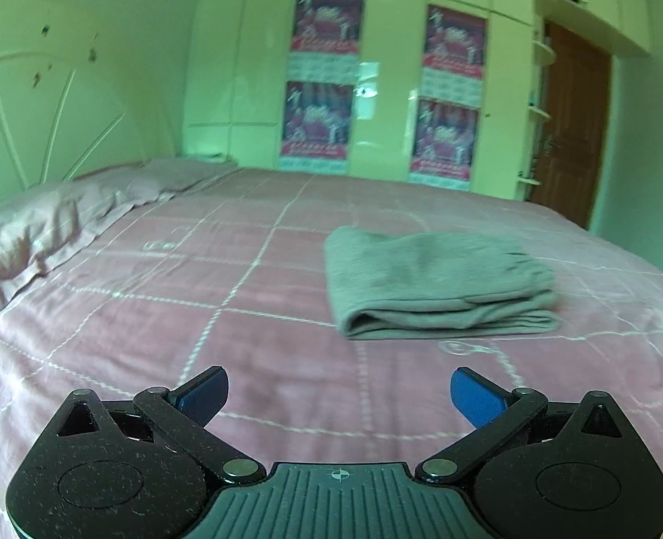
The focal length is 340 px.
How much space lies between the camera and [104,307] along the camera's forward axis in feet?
1.087

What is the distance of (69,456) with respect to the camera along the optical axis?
1.93 inches

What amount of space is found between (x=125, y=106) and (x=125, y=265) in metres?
1.045

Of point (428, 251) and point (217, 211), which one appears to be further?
point (217, 211)

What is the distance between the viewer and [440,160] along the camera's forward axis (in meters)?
1.848

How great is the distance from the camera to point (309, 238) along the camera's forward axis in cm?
58.7

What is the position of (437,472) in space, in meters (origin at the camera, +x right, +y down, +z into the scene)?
(0.021, 0.040, 0.057)

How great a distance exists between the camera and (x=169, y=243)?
1.739 feet

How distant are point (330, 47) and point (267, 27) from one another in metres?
0.378

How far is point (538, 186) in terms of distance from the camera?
2255 millimetres

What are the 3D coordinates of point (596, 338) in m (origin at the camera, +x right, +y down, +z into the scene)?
(0.354, 0.086, 0.349)

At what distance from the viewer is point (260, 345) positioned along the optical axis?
11.92 inches

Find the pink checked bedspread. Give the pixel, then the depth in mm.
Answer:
[232, 302], 371 mm

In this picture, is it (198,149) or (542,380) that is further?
(198,149)

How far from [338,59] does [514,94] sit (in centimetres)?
106.7

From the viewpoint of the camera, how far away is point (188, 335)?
303mm

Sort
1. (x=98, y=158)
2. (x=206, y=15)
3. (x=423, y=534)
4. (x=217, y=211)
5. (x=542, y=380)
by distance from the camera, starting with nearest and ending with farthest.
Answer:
(x=423, y=534), (x=542, y=380), (x=217, y=211), (x=98, y=158), (x=206, y=15)

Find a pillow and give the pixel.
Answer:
(45, 229)

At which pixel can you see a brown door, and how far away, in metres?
[572,123], 2.060 metres

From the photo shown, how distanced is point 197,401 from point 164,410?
0.025 m
